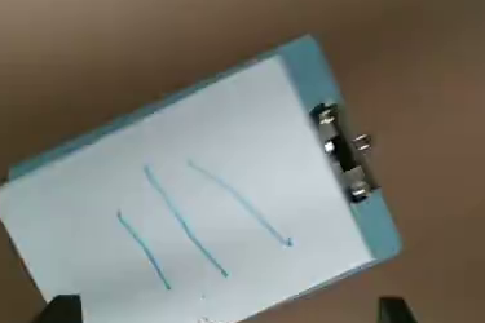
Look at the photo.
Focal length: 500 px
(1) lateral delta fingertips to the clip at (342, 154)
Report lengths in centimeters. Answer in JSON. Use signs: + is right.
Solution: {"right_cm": 7.9}
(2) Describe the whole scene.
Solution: A light blue clipboard with a metal clip lies tilted on a plain brown surface. It holds a white sheet of paper with slanted blue lines drawn on it. Dark gripper tips are visible at the bottom edge of the view.
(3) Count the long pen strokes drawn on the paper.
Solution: Three strokes
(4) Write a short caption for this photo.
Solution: Clipboard with marked paper
